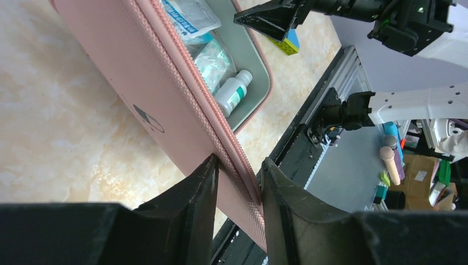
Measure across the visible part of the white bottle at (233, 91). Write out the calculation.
Actual size ≈ 4.3 cm
Endpoints: (224, 84), (242, 98)
Size in the image = √((242 - 224)² + (98 - 84)²) = 23 px
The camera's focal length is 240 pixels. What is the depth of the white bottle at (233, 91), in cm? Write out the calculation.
Depth = focal length × actual size / size in the image = 240 × 4.3 / 23 = 44.9 cm
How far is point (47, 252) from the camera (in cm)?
3.0
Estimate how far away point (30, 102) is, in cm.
29.7
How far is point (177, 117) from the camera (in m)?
0.145
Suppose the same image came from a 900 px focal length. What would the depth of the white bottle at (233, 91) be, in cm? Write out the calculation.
Depth = focal length × actual size / size in the image = 900 × 4.3 / 23 = 168.3 cm
